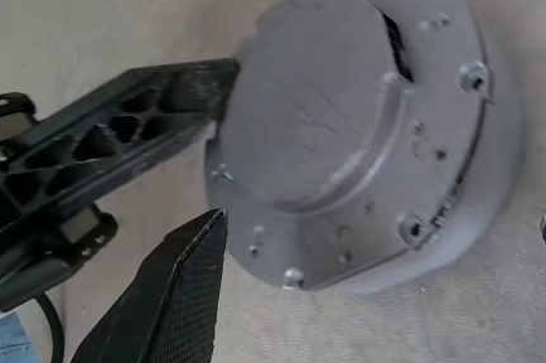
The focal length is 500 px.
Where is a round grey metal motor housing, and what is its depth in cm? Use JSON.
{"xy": [363, 150], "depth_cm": 11.4}
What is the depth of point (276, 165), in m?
0.13
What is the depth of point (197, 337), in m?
0.08
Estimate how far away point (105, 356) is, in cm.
6.3
